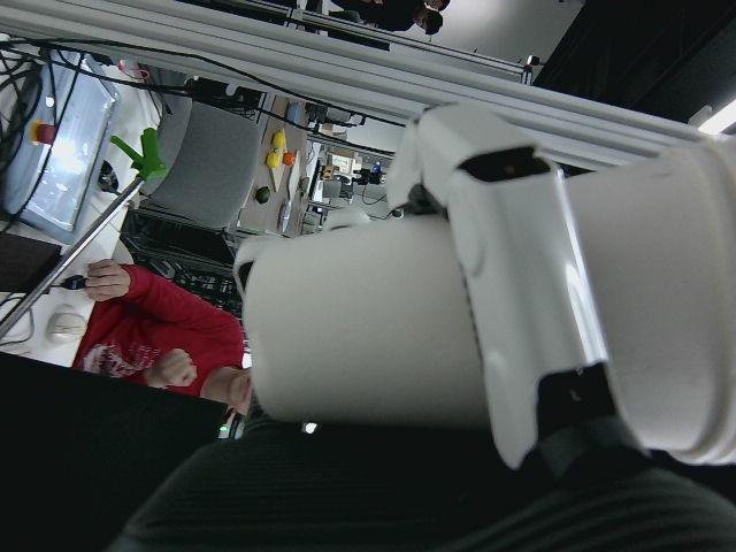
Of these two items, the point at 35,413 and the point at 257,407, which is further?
the point at 35,413

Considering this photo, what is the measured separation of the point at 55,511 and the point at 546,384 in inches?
25.46

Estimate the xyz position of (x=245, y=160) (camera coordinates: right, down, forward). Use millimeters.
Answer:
(-387, -374, 1667)

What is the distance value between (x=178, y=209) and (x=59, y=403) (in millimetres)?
1034

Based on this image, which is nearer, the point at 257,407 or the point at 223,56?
the point at 257,407

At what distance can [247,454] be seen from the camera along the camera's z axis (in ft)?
0.332

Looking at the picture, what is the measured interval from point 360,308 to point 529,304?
3.9 centimetres

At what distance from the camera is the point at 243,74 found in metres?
0.526

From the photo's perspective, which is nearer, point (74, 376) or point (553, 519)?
point (553, 519)

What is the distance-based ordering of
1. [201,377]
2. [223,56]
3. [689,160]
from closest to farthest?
[689,160] → [223,56] → [201,377]

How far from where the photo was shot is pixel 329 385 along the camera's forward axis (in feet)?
0.368

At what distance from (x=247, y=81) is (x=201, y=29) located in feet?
0.221

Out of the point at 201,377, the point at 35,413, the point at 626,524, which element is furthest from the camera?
the point at 201,377

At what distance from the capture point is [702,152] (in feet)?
0.323

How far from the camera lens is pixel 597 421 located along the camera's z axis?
0.251ft

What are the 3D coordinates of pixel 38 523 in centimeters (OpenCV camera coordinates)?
(-35.1, 25.9, 56.2)

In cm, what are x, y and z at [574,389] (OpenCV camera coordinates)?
(3.0, 1.6, 7.9)

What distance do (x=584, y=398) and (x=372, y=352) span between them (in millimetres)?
45

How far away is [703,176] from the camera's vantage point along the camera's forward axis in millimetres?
95

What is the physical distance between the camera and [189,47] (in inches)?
21.19

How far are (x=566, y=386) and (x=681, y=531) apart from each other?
0.023 metres

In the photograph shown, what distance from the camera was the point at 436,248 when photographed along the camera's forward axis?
0.108 metres

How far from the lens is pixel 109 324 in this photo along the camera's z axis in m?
1.374
